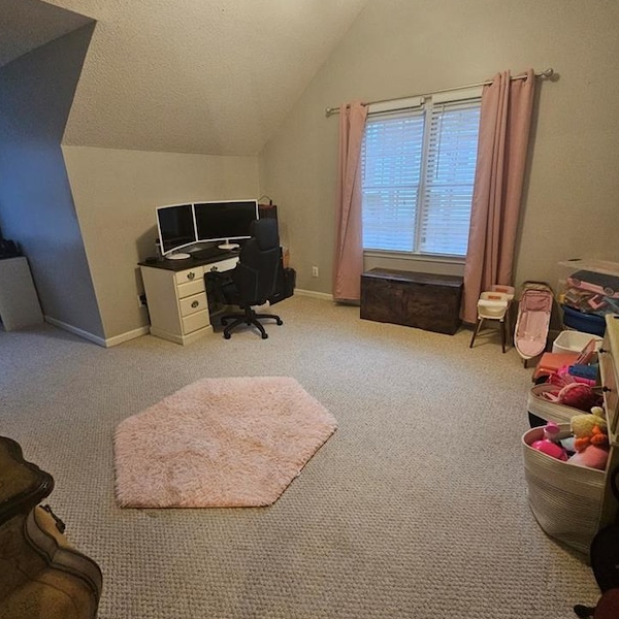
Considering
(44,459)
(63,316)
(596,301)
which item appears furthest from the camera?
(63,316)

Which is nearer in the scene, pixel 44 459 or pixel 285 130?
pixel 44 459

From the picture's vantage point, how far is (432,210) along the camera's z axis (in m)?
3.29

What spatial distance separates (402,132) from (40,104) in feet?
9.42

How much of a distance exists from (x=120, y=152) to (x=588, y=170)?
3.60m

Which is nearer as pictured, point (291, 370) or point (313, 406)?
point (313, 406)

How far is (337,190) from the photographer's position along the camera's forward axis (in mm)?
3581

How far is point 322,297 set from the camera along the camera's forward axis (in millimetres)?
4180

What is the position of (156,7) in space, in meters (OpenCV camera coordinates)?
(-0.89, -1.74, 2.03)

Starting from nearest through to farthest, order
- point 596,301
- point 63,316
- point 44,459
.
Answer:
point 44,459 → point 596,301 → point 63,316

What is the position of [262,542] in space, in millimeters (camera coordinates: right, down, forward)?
(-184, 906, 1377)

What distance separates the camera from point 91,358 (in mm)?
2863

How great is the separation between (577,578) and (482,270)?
2272 mm

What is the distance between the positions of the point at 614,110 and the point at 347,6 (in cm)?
218

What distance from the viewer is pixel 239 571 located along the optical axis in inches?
50.2

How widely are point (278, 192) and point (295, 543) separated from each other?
142 inches

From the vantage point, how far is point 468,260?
3072 mm

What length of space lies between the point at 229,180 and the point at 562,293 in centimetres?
334

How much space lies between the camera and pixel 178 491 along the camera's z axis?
1.58 meters

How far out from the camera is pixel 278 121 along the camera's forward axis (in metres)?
3.80

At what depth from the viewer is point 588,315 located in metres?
2.48

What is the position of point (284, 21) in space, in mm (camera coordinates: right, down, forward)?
(-194, -2193, 2692)

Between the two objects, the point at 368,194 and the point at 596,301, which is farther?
the point at 368,194
